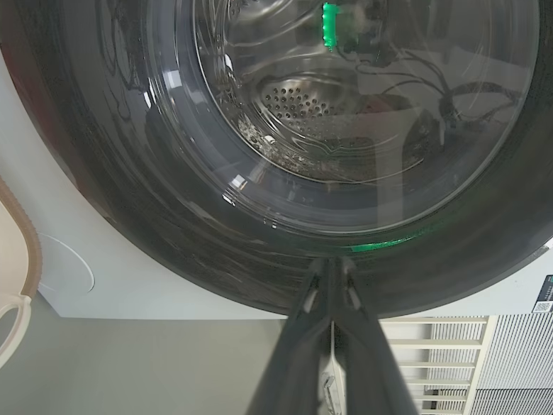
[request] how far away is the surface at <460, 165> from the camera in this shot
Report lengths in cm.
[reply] roughly 30.7 centimetres
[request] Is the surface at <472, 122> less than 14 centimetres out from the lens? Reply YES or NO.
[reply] NO
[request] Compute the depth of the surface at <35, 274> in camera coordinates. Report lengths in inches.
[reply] roughly 15.2 inches
